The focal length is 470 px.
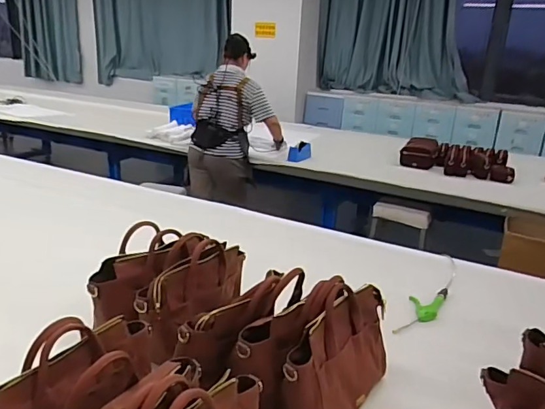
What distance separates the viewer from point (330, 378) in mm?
830

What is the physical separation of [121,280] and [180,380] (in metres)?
0.41

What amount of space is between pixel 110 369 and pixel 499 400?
0.64 m

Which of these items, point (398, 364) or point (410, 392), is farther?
point (398, 364)

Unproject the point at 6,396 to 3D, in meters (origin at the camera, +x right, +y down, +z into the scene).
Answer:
(-0.366, 0.265, 0.653)

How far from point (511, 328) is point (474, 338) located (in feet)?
0.28

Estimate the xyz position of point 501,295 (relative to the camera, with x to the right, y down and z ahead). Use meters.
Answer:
(0.599, 0.238, 1.240)

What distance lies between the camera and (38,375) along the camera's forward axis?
0.68m

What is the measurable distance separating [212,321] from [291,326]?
0.14m

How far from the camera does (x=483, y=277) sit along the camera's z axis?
136.2 centimetres

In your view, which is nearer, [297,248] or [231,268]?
[231,268]

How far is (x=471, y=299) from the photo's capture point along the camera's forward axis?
4.148ft

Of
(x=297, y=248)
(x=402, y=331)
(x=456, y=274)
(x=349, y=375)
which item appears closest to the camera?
(x=349, y=375)

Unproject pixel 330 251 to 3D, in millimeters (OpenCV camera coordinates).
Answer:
(205, 164, 1664)

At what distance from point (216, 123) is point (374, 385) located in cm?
223.0

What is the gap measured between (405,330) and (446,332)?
95 millimetres

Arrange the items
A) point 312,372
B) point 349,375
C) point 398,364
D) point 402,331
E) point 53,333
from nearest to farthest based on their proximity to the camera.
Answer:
point 53,333 < point 312,372 < point 349,375 < point 398,364 < point 402,331

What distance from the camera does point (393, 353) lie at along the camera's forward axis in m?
1.07

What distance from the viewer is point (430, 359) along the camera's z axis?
101.8 centimetres

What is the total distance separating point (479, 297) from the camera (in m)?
1.26

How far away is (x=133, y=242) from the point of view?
106.1 centimetres

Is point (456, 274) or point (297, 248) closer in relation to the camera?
point (456, 274)

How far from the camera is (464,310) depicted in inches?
47.80
